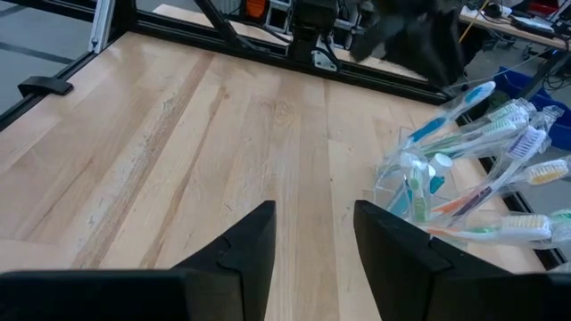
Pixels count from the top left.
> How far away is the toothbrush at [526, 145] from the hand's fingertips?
approx. 10.4 in
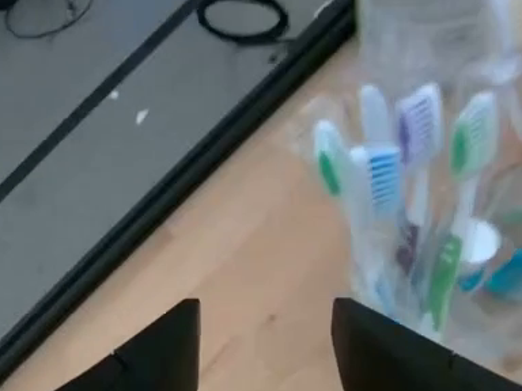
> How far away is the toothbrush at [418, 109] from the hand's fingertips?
approx. 3.9 in
